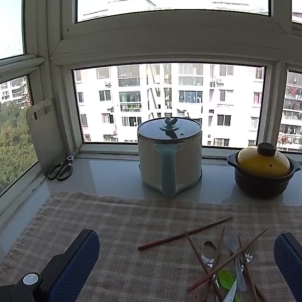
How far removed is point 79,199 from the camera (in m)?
0.574

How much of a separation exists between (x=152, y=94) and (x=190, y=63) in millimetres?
157

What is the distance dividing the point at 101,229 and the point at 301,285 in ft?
1.501

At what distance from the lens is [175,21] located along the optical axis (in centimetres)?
54.1

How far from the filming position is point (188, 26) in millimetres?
533

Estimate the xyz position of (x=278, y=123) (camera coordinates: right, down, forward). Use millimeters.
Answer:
(384, -90, 607)

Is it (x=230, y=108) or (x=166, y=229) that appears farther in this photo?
(x=230, y=108)

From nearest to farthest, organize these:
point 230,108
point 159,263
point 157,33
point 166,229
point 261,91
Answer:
point 159,263 → point 166,229 → point 157,33 → point 261,91 → point 230,108

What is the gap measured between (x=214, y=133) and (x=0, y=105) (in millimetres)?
686

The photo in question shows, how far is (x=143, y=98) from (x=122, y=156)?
21.4 centimetres

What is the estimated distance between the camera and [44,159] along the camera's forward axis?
0.695m

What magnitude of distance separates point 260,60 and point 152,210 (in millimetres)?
497

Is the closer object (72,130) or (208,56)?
(208,56)

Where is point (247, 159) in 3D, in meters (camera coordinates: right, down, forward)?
(0.239, 0.019, 0.521)

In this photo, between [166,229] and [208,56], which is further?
[208,56]

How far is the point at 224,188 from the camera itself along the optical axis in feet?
1.880

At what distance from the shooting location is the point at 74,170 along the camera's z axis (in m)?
0.725

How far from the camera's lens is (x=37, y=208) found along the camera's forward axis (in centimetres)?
55.3

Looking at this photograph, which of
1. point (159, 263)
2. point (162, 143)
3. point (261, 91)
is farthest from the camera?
point (261, 91)

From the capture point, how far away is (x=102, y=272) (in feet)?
1.206

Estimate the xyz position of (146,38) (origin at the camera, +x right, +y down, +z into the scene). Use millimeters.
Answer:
(-21, -316, 577)

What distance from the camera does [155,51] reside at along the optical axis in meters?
0.591

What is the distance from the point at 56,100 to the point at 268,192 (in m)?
0.717
